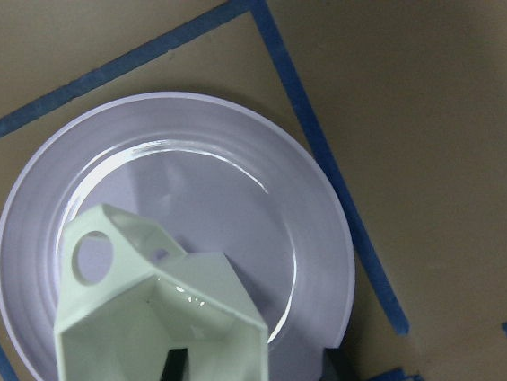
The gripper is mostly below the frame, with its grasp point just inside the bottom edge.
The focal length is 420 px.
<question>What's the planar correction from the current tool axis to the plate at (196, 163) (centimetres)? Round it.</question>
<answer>Left by 3 cm and up by 8 cm</answer>
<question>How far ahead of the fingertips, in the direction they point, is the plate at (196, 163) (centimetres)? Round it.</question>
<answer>9 cm</answer>
